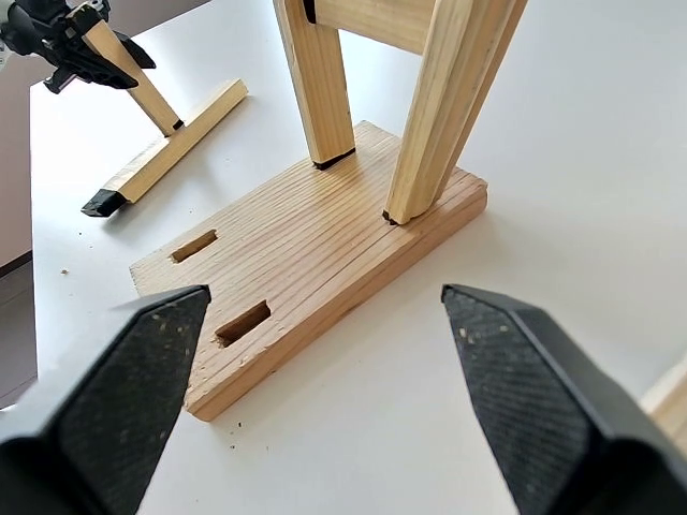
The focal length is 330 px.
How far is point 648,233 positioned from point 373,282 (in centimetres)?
16.6

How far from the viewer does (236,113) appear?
0.389 metres

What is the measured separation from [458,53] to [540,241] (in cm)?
13.2

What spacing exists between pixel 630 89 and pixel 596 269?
18.5cm

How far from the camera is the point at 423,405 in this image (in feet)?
0.558

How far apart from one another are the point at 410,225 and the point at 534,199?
9.3cm

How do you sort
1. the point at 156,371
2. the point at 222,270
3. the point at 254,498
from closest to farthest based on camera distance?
1. the point at 156,371
2. the point at 254,498
3. the point at 222,270

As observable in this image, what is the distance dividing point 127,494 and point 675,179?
31.3 centimetres

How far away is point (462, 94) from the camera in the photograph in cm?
14.2

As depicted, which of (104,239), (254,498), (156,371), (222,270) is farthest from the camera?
(104,239)

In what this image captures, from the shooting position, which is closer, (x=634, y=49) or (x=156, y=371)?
(x=156, y=371)

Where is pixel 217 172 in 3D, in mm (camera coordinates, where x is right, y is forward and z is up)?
(-120, 329, 104)

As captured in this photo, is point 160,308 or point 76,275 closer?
point 160,308

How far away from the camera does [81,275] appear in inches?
11.21

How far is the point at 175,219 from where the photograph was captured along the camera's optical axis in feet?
0.988

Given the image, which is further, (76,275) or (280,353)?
(76,275)

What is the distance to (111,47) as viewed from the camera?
295mm

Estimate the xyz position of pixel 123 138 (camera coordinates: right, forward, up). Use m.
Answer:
(-0.266, 0.410, 0.171)

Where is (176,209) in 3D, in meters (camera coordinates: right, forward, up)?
(-0.151, 0.309, 0.062)

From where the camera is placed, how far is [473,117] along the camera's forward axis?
16.3 cm

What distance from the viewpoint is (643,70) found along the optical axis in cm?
26.8

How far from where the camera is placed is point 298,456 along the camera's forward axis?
0.557 ft

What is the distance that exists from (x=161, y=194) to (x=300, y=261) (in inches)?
7.98
